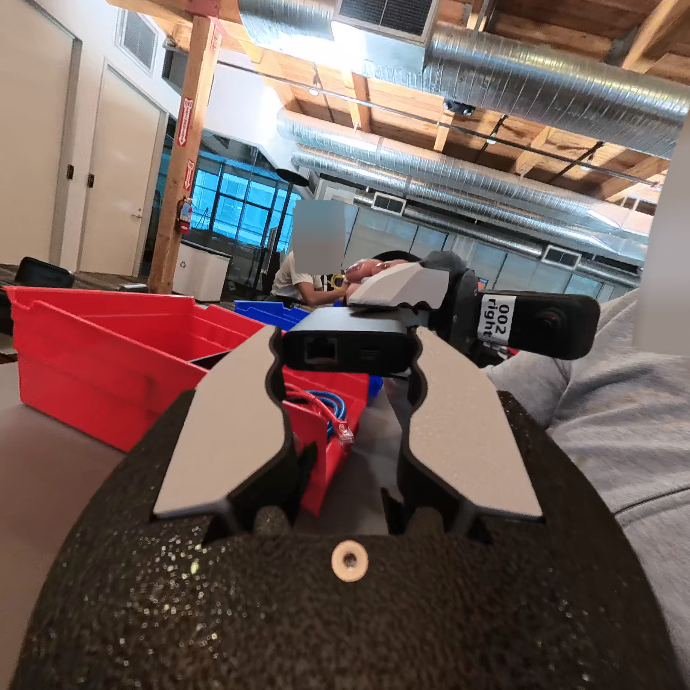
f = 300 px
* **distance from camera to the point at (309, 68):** 411.4 centimetres
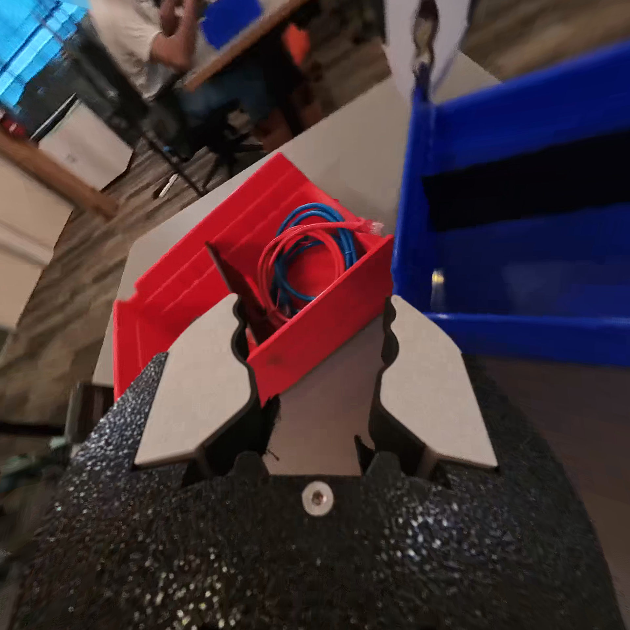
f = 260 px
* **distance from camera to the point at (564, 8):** 132.8 centimetres
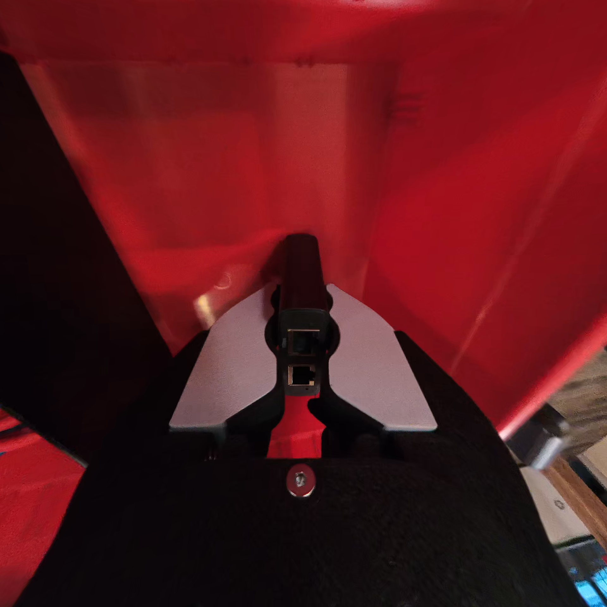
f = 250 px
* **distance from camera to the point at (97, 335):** 9.9 centimetres
